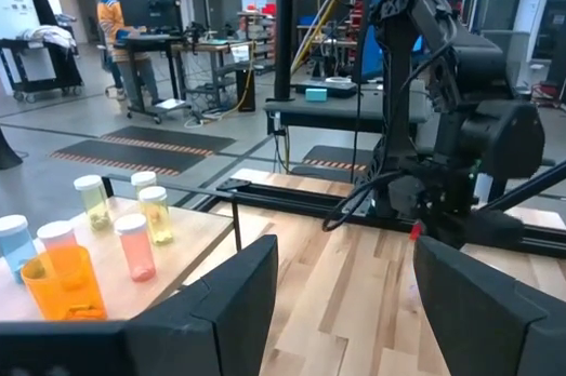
Q: Would at least one of these be false in the camera view: 'the yellowish bottle at 153,195 is left of the gripper', 'the gripper is right of the yellowish bottle at 153,195'? Answer in JSON.
A: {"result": "no"}
Q: Which direction, left or right as seen in the image, should the yellowish bottle at 153,195 be nudged to get it closer to the round white cap at 11,224? Answer in JSON.
A: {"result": "left"}
Q: If this photo were flipped horizontally, which side would the round white cap at 11,224 be on, left or right? Answer in JSON.
A: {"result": "right"}
